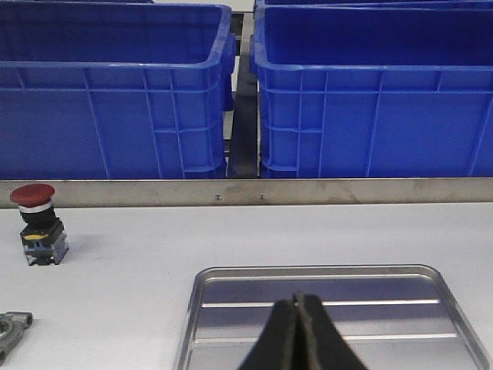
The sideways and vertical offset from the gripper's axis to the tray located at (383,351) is 0.07 m right and 0.16 m down.
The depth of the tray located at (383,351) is 0.36 m.
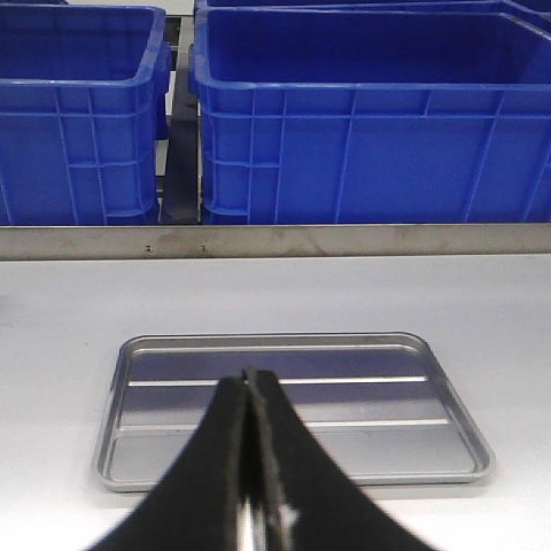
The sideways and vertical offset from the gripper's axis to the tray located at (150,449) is 0.06 m left and 0.16 m down.
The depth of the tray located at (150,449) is 0.35 m.
